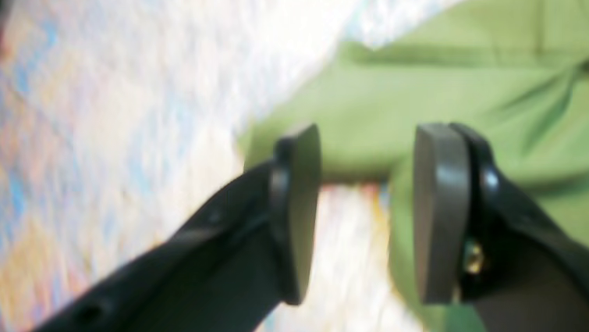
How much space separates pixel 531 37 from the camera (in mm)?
252

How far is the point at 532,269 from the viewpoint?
6.8 centimetres

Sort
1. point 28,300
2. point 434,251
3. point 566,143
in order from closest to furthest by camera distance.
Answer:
1. point 434,251
2. point 566,143
3. point 28,300

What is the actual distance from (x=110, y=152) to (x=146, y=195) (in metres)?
0.090

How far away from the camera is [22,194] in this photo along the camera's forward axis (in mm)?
546

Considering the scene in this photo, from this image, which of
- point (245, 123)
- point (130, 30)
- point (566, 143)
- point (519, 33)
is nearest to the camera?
point (566, 143)

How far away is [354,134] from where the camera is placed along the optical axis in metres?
0.270

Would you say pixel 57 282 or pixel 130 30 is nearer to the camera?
pixel 57 282

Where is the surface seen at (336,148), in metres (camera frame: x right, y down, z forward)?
(0.028, -0.011, 0.268)

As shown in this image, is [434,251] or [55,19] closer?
[434,251]

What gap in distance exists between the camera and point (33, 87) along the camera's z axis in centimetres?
65.2

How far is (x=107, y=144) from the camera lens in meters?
0.480

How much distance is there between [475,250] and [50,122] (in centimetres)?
59.2

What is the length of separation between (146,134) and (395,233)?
0.289 m

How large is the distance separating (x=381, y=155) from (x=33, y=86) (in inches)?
22.47

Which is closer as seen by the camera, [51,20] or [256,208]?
[256,208]

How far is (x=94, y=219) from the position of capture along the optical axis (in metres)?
0.441

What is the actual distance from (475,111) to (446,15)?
3.43 inches

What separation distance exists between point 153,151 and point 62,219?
0.414 feet

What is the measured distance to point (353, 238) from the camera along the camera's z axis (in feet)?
0.891

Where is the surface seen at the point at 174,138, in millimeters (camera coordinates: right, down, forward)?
(-105, -24, 418)

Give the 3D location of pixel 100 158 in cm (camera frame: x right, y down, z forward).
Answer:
(-19.1, -0.7, 47.8)

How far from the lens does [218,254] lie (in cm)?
8.0
